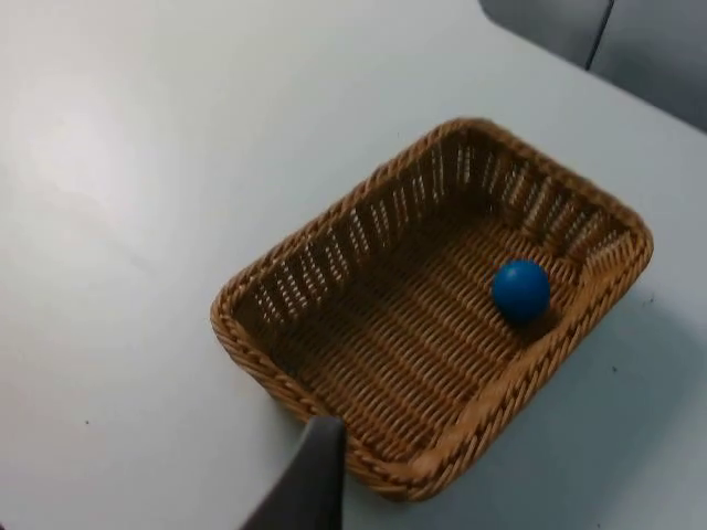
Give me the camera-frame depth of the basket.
approximately 497 millimeters

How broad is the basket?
approximately 198 millimeters

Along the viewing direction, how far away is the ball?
approximately 488 millimeters

